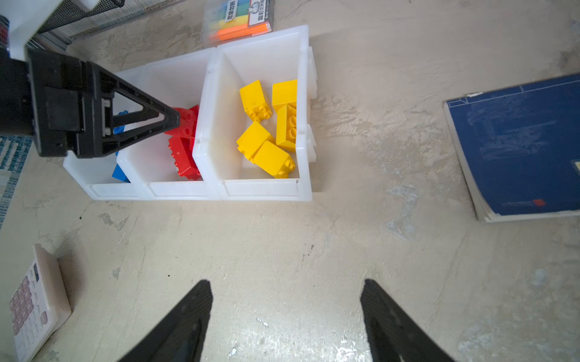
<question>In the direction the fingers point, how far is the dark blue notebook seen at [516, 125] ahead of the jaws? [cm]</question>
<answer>Approx. 14.2cm.</answer>
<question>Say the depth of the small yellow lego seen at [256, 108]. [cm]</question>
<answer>Approx. 28.2cm.</answer>
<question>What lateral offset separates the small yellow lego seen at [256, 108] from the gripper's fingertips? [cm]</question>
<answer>Left by 3.8cm.</answer>
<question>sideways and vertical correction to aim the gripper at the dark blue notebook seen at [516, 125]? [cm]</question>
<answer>Right by 23.4cm / up by 4.0cm.</answer>
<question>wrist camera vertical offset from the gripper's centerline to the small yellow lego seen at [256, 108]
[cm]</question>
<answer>Up by 4.1cm.</answer>
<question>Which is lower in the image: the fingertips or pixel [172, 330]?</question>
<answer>Pixel [172, 330].</answer>
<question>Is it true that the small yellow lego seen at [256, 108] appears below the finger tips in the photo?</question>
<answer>No.</answer>
